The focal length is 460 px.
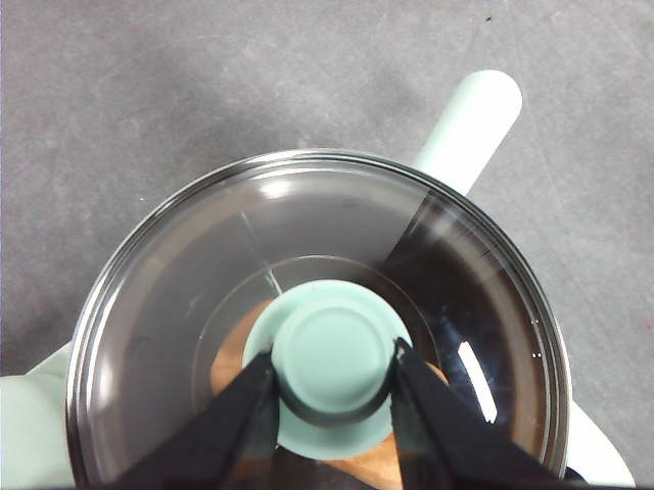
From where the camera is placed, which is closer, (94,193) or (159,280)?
(159,280)

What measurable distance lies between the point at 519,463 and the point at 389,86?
32.0 cm

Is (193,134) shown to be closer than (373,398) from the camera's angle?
No

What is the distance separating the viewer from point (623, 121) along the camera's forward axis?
35.4 cm

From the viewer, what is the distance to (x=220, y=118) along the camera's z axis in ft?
1.098

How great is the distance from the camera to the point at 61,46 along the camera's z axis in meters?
0.345

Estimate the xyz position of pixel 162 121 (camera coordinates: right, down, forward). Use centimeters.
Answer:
(-12.2, -8.8, 33.2)

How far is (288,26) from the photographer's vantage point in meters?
0.360

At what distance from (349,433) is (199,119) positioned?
27.7 cm

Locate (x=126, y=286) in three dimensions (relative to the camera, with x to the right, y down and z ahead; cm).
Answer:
(-7.1, 1.4, 15.8)

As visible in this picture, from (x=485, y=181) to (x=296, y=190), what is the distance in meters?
0.203

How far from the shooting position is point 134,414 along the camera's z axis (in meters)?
0.157

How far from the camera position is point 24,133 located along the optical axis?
32.5cm

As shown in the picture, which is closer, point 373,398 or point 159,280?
point 373,398

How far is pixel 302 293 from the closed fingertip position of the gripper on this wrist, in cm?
1.9

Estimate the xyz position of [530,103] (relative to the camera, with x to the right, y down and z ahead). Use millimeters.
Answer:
(149, -108, 354)

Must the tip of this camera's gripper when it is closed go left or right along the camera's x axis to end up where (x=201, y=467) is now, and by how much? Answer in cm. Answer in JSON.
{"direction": "left", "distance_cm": 2.1}

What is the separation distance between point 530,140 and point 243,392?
0.319 m

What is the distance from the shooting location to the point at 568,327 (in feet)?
1.011

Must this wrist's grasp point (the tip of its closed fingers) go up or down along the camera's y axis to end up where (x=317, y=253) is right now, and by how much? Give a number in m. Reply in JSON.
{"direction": "up", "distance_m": 0.026}

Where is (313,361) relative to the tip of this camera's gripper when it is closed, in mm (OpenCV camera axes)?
(-6, -3, -15)

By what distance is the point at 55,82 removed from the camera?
0.337 meters

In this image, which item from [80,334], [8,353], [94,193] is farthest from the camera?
[94,193]

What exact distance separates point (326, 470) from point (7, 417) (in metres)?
0.139

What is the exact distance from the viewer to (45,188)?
314 mm

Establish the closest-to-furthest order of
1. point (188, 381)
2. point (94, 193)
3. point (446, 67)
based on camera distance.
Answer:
1. point (188, 381)
2. point (94, 193)
3. point (446, 67)

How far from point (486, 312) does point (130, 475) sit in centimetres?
13.5
